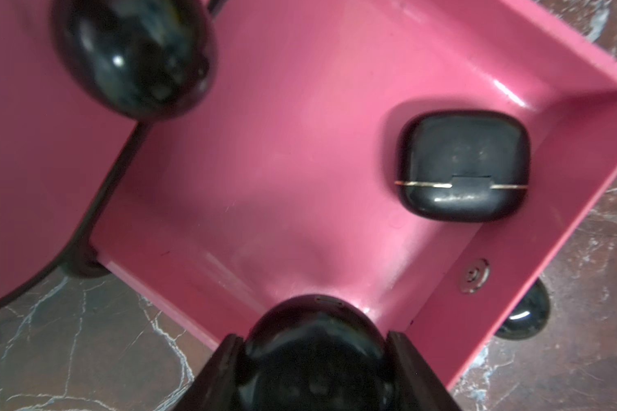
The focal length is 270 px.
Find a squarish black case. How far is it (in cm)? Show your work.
Position in the image: (463, 166)
Opposite edges: (400, 162), (528, 170)
Span in pixels = sqrt((528 - 400)^2 + (170 - 162)^2) = 128 px
True span: about 4.9 cm
Depth = focal length * true span / span in pixels = 270 * 4.9 / 128 = 10.3 cm
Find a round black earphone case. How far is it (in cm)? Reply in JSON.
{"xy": [315, 369], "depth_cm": 7.0}
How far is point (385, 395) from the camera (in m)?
0.070
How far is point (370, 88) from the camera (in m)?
0.133
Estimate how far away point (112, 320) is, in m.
0.172
